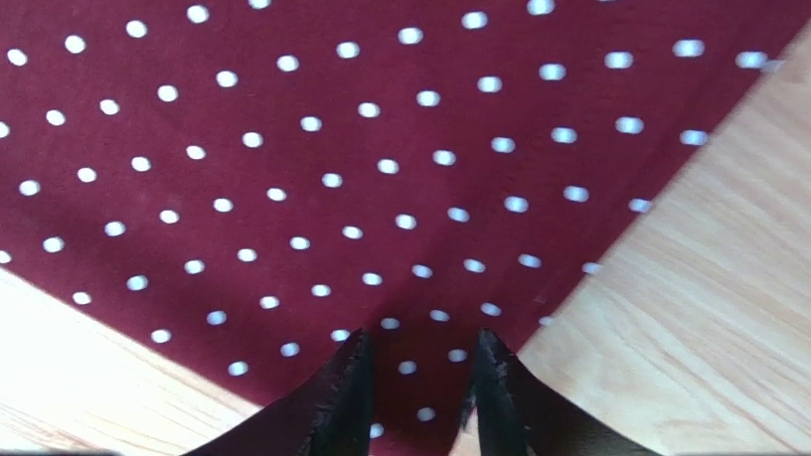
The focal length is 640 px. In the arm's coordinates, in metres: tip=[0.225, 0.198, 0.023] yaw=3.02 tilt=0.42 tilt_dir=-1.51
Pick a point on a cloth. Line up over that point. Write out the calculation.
Cloth: at (293, 122)
Spot straight below the gripper: (429, 311)
Offset right in the image ≈ -0.029 m
Offset up in the image ≈ 0.047 m
Image right, in the arm's axes = (cos(yaw), sin(yaw)) = (cos(3.02), sin(3.02)) = (-0.993, 0.121)
Image up, in the arm's axes = (-sin(yaw), cos(yaw)) = (-0.121, -0.993)
Move = offset right × image right + offset up × image up = -0.029 × (-0.993, 0.121) + 0.047 × (-0.121, -0.993) = (0.023, -0.050) m
Target = tip + move = (0.225, 0.198) + (0.023, -0.050) = (0.248, 0.148) m
Distance to move = √(0.023² + (-0.050)²) = 0.055 m
Lined up already (within 0.02 m)? 0.055 ≥ 0.02, so no
